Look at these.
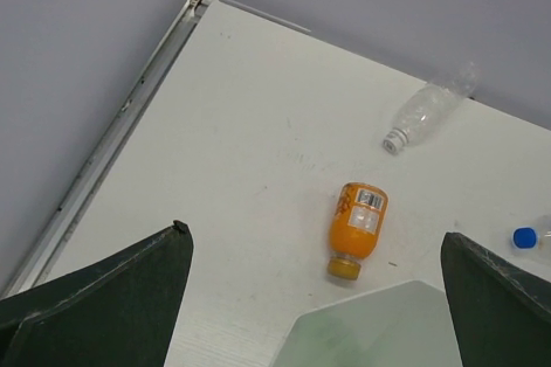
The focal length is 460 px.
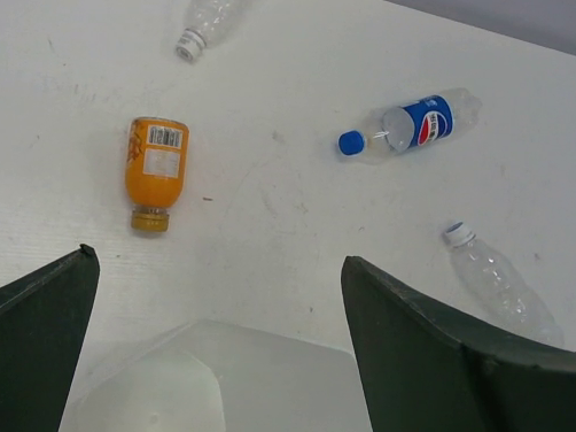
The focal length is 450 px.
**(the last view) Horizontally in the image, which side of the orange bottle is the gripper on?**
right

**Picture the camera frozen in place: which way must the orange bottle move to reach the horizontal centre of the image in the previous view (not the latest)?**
left

